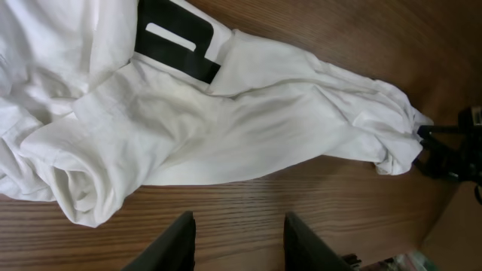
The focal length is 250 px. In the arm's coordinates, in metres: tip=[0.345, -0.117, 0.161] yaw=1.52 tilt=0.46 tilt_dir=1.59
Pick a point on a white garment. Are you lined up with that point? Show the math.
White garment: at (116, 125)
Where the gripper would land: (168, 114)
Error right in the picture: about -0.040 m
Error up in the picture: about 0.006 m (measured parallel to the ground, though from here the point appears below the landing spot)
Picture right, in the arm's axes = (cos(yaw), sin(yaw)) = (cos(1.52), sin(1.52)) = (0.051, 0.999)
Picture up, in the arm's axes = (-sin(yaw), cos(yaw)) = (-0.999, 0.051)
Move = error right * picture right + error up * picture up = -0.040 * (0.051, 0.999) + 0.006 * (-0.999, 0.051) = (-0.008, -0.040) m
Goal = tip + move = (0.345, -0.117) + (-0.008, -0.040) = (0.337, -0.157) m
Distance to move = sqrt((-0.008)^2 + (-0.040)^2) = 0.041 m
Lined up (within 0.02 m)? 0.041 >= 0.02, so no
